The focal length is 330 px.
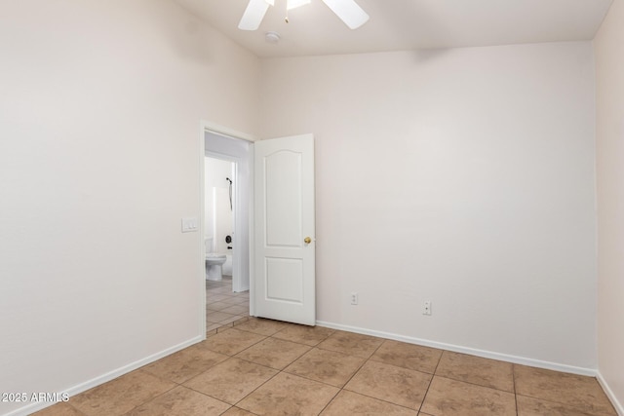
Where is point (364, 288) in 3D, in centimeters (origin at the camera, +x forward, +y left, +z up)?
(337, -53, -83)

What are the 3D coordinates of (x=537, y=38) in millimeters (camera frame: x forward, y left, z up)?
(2607, -1782, 1339)

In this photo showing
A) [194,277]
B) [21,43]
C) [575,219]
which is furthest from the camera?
[194,277]

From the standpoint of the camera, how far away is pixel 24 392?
6.48 ft

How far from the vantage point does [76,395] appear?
220 cm

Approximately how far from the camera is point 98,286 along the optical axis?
234cm

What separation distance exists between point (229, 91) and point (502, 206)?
284 centimetres

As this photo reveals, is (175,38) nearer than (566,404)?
No

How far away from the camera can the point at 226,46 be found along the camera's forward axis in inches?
134

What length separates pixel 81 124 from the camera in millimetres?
2250

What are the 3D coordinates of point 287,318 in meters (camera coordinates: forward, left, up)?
(3.66, 0.28, -1.22)

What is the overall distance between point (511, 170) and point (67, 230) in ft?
11.0

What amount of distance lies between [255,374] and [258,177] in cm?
209

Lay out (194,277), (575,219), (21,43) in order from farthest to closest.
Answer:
(194,277) > (575,219) > (21,43)

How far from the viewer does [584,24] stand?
2.37 metres

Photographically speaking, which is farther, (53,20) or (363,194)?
(363,194)

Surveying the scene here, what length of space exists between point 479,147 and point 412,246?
1055 millimetres

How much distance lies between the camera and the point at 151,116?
269 centimetres

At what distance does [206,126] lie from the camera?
3176 mm

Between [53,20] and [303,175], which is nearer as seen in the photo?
[53,20]

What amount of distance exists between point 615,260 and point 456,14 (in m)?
2.01

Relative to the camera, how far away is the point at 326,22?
2.83 metres

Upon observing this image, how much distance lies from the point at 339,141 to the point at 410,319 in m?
1.90
